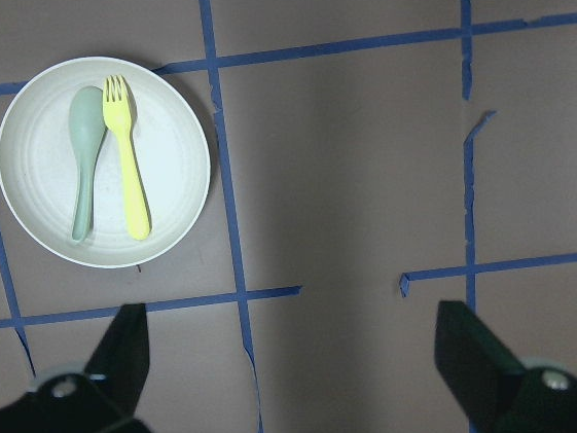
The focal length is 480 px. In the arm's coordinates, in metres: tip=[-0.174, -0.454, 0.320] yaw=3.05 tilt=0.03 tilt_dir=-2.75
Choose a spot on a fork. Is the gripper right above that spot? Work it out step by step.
Fork: pixel (116, 110)
Going straight down, the gripper lands at: (267, 173)
Error right in the image ≈ -0.139 m
Error up in the image ≈ 0.064 m
Image right, in the arm's axes = (cos(yaw), sin(yaw)) = (cos(3.05), sin(3.05)) = (-0.996, 0.091)
Image up, in the arm's axes = (-sin(yaw), cos(yaw)) = (-0.091, -0.996)
Move = error right · image right + error up · image up = -0.139 · (-0.996, 0.091) + 0.064 · (-0.091, -0.996) = (0.133, -0.076) m
Goal = tip + move = (-0.174, -0.454) + (0.133, -0.076) = (-0.041, -0.530) m
Length of the move = √(0.133² + (-0.076)²) = 0.153 m
Lined up (within 0.02 m)? 0.153 ≥ 0.02, so no
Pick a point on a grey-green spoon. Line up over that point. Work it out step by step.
Grey-green spoon: pixel (86, 125)
Going straight down, the gripper lands at: (267, 173)
Error right in the image ≈ -0.169 m
Error up in the image ≈ 0.050 m
Image right, in the arm's axes = (cos(yaw), sin(yaw)) = (cos(3.05), sin(3.05)) = (-0.996, 0.091)
Image up, in the arm's axes = (-sin(yaw), cos(yaw)) = (-0.091, -0.996)
Move = error right · image right + error up · image up = -0.169 · (-0.996, 0.091) + 0.050 · (-0.091, -0.996) = (0.164, -0.065) m
Goal = tip + move = (-0.174, -0.454) + (0.164, -0.065) = (-0.010, -0.519) m
Length of the move = √(0.164² + (-0.065)²) = 0.176 m
Lined up already (within 0.02 m)? 0.176 ≥ 0.02, so no
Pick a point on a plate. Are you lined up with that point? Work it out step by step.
Plate: pixel (36, 165)
Going straight down, the gripper lands at: (267, 173)
Error right in the image ≈ -0.225 m
Error up in the image ≈ 0.012 m
Image right, in the arm's axes = (cos(yaw), sin(yaw)) = (cos(3.05), sin(3.05)) = (-0.996, 0.091)
Image up, in the arm's axes = (-sin(yaw), cos(yaw)) = (-0.091, -0.996)
Move = error right · image right + error up · image up = -0.225 · (-0.996, 0.091) + 0.012 · (-0.091, -0.996) = (0.223, -0.032) m
Goal = tip + move = (-0.174, -0.454) + (0.223, -0.032) = (0.049, -0.486) m
Length of the move = √(0.223² + (-0.032)²) = 0.225 m
Lined up (within 0.02 m)? 0.225 ≥ 0.02, so no
